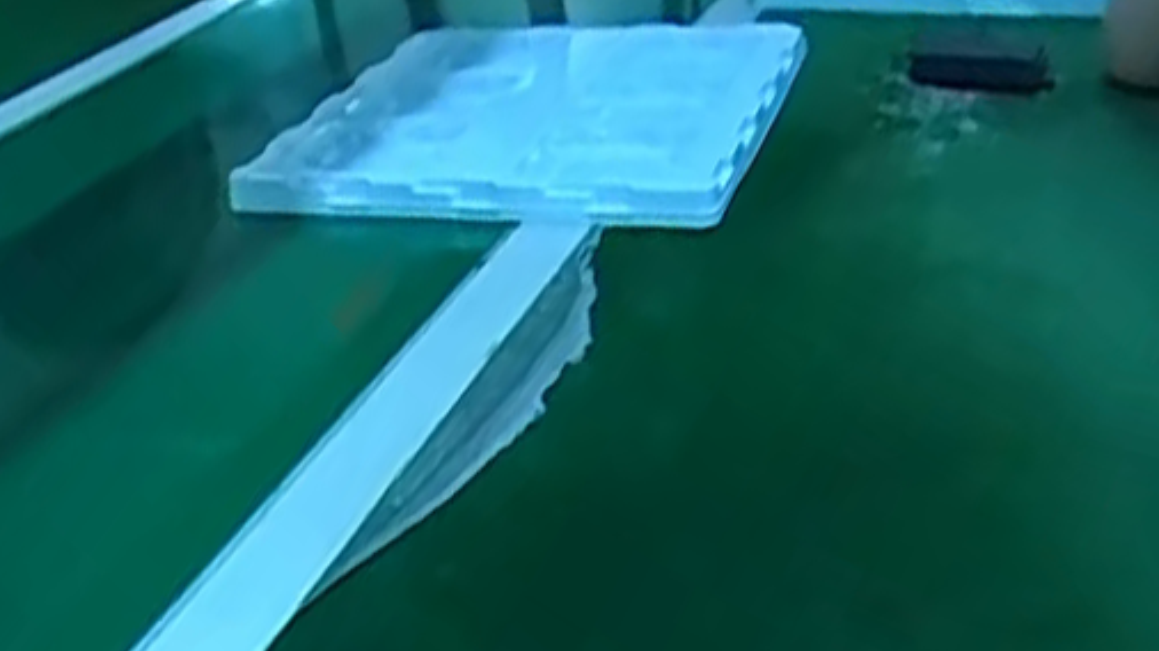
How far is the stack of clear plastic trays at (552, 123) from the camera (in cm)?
93.0
